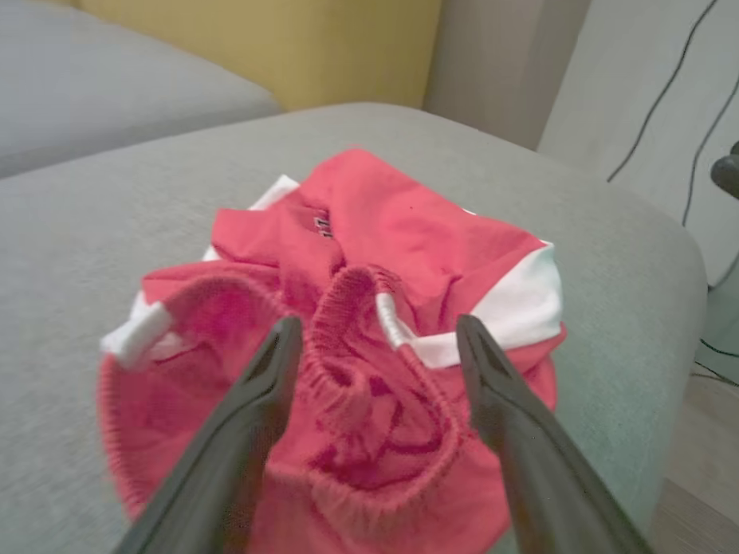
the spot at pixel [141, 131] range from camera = 532 millimeters
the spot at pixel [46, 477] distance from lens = 135 millimeters
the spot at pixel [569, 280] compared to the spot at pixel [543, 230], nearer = the spot at pixel [569, 280]
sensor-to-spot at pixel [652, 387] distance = 222 millimeters
